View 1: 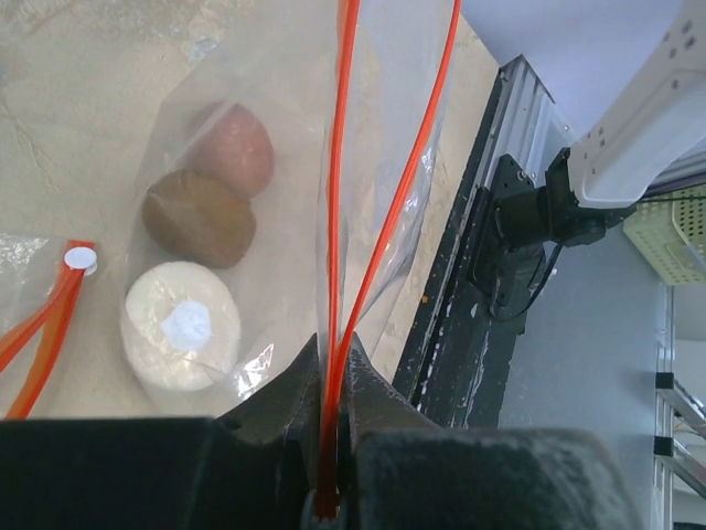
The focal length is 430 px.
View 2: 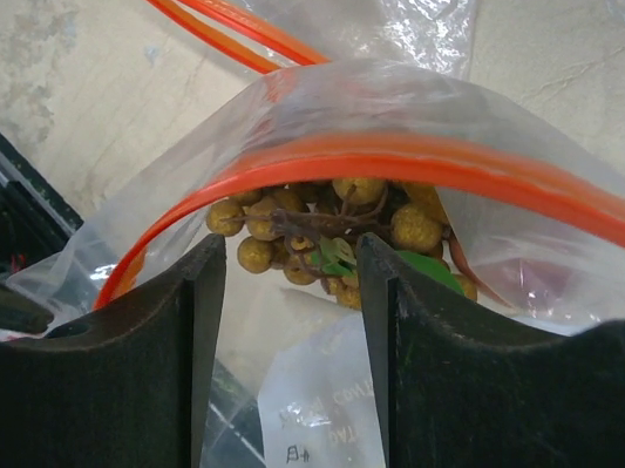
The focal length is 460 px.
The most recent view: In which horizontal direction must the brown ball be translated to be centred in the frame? Left
